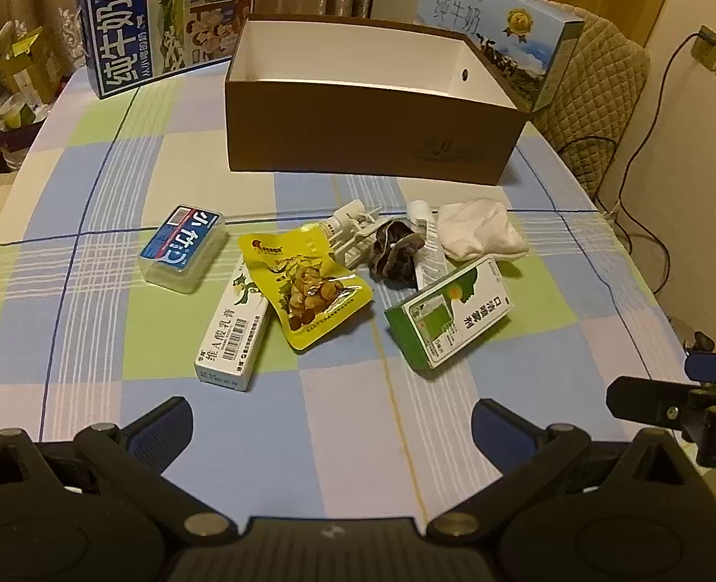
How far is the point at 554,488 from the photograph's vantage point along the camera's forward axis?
2.81 inches

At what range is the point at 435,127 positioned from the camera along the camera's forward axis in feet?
1.481

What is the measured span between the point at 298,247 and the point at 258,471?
199mm

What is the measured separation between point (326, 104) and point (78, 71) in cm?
54.9

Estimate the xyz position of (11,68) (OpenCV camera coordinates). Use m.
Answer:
(-0.907, -0.603, 0.728)

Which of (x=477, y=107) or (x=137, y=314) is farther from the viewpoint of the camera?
(x=477, y=107)

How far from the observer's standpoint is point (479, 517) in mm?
61

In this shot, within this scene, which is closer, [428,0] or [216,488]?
[216,488]

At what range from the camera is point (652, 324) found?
1.431 ft

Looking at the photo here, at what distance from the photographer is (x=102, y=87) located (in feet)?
1.697

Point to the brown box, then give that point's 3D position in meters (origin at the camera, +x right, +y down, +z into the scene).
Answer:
(372,130), at (0.017, -0.176, 0.446)

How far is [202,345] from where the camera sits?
1.010 feet

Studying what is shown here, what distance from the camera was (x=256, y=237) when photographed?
36.5 cm

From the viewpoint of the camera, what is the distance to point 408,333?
13.25 inches

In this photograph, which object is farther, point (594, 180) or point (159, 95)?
point (594, 180)

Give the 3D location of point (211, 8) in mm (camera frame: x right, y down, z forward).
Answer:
(-225, -451, 538)

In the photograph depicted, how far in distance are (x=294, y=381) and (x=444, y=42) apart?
565 millimetres

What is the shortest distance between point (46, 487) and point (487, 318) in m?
0.352
